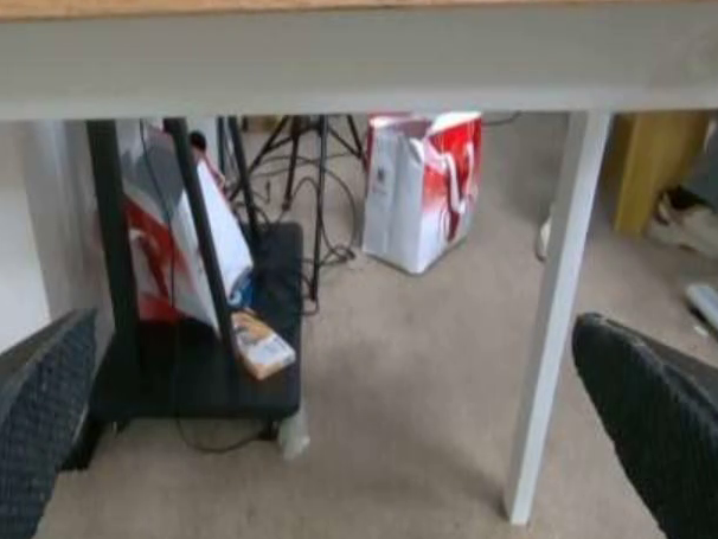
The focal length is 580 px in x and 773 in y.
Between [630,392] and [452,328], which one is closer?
[630,392]

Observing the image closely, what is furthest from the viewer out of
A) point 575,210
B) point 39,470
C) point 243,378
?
point 243,378

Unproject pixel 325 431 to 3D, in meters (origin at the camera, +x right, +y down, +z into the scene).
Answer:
(-0.072, 0.253, 1.181)

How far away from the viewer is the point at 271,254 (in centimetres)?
148.5

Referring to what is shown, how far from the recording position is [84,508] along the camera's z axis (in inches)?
39.46

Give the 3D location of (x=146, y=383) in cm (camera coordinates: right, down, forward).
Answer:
(-43.4, 17.5, 112.2)

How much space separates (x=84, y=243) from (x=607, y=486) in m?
1.071

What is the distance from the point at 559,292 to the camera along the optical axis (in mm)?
882

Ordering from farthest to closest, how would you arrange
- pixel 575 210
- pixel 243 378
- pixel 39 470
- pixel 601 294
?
pixel 601 294, pixel 243 378, pixel 575 210, pixel 39 470

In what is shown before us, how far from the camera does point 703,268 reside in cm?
174.8

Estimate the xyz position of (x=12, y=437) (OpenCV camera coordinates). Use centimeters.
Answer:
(-5.5, 2.0, 8.4)

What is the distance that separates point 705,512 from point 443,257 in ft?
5.393

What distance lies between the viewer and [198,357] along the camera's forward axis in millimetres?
1182

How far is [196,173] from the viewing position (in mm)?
1030

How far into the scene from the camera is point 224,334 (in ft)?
3.758

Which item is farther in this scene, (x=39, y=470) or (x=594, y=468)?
(x=594, y=468)

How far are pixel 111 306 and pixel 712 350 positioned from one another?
1.400 m

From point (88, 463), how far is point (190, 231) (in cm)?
40.4

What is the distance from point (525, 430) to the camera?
0.992 m

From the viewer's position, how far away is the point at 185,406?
108.3 cm

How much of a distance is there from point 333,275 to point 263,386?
0.517 m

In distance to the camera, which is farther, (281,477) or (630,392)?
(281,477)

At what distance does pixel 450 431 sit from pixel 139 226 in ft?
2.354
